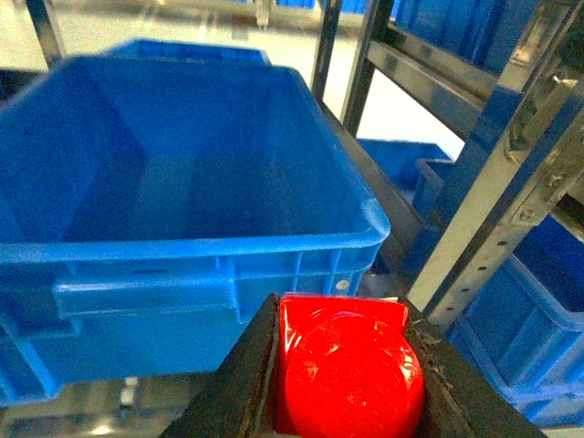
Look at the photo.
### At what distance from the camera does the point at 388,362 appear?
Around 2.7in.

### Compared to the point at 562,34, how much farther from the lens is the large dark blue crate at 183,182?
That's about 12.8in.

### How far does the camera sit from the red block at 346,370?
The red block at 346,370 sits about 2.7in away.

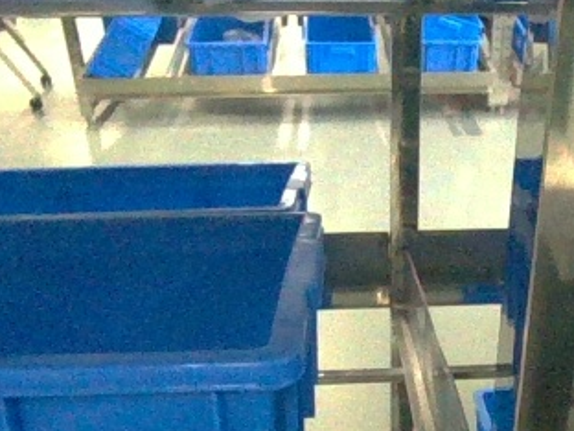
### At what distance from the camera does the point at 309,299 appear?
Around 18.6in.

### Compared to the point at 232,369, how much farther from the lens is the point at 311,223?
That's about 12.8in.

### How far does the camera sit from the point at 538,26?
The point at 538,26 sits about 9.9in away.

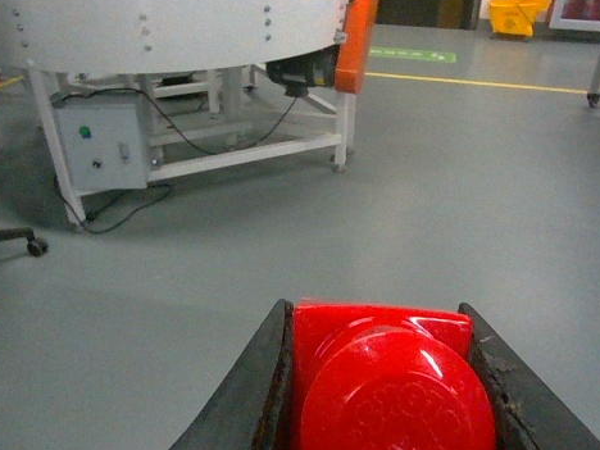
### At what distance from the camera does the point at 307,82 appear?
Around 80.4in.

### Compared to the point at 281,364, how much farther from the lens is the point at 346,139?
That's about 90.4in.

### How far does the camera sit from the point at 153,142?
The point at 153,142 sits about 89.0in away.

